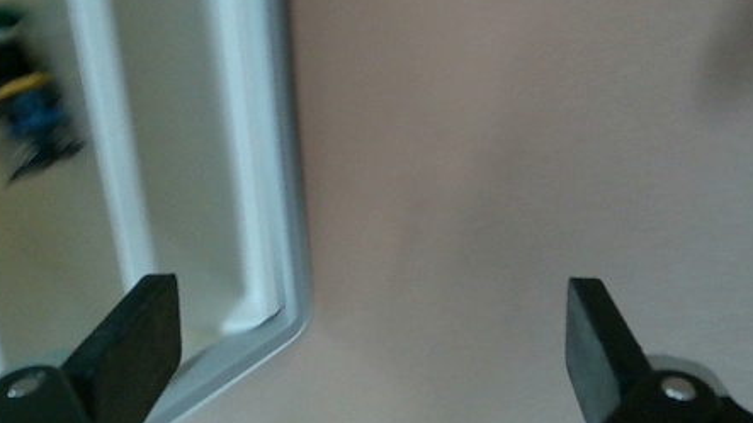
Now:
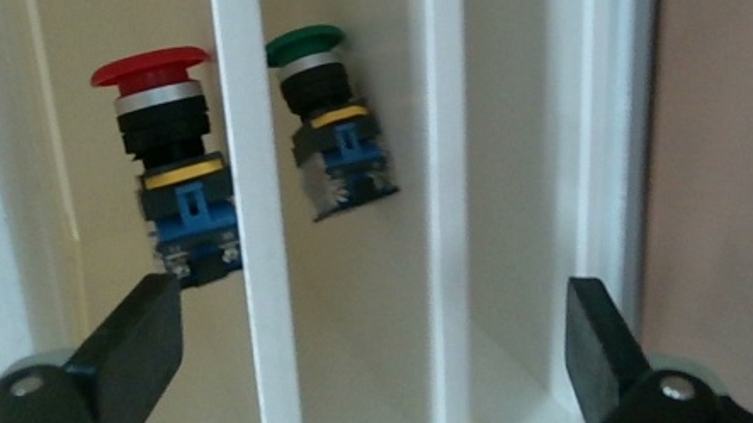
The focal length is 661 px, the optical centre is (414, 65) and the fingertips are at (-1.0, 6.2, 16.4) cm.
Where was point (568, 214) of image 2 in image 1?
[235, 150]
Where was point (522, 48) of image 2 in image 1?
[188, 16]
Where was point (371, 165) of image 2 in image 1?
[56, 125]
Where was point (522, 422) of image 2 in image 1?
[221, 322]
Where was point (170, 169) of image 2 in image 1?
out of view
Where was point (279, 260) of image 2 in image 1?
out of view
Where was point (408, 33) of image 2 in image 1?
[68, 14]
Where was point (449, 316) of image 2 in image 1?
[131, 240]
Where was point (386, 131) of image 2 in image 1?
[68, 96]
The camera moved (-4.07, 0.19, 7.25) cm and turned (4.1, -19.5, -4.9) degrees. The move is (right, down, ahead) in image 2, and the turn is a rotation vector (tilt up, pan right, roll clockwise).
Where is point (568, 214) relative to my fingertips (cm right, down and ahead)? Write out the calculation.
Same point in image 1: (235, 150)
Lens distortion: small
Without the rotation = (235, 150) rotated by (-4.1, 19.5, 4.9) degrees = (455, 189)
Parallax in x = 455 - 568 = -113 px
Pixels from centre = 455 - 414 = 41 px
Depth = (focal length * move right - pixels from centre * move ahead) / parallax = (661 * (-4.07) - 41 * 7.25) / (-113) = (-2690.27 - 297.25) / (-113) = -2987.52 / (-113) = 26.4 cm
Right of the camera = (x - centre x) * depth / focal length = (568 - 414) * 26.4 / 661 = 6.2 cm
Down from the camera = (y - centre y) * depth / focal length = (214 - 65) * 26.4 / 661 = 6.0 cm
From the fingertips = (right, down, depth) - fingertips = (6.2, 6.0, 26.4) - (-1.0, 6.2, 16.4) = (7.2, -0.2, 10.0) cm
Is that point where the fingertips would close? no
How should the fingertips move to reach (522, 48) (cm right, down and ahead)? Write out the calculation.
Same point in image 1: (188, 16)
Lens distortion: small
Without the rotation = (188, 16) rotated by (-4.1, 19.5, 4.9) degrees = (424, 56)
Parallax in x = 424 - 522 = -98 px
Pixels from centre = 424 - 414 = 10 px
Depth = (focal length * move right - pixels from centre * move ahead) / parallax = (661 * (-4.07) - 10 * 7.25) / (-98) = (-2690.27 - 72.5) / (-98) = -2762.77 / (-98) = 28.2 cm
Right of the camera = (x - centre x) * depth / focal length = (522 - 414) * 28.2 / 661 = 4.6 cm
Down from the camera = (y - centre y) * depth / focal length = (48 - 65) * 28.2 / 661 = -0.7 cm
From the fingertips = (right, down, depth) - fingertips = (4.6, -0.7, 28.2) - (-1.0, 6.2, 16.4) = (5.6, -6.9, 11.8) cm
Is that point where the fingertips would close? no
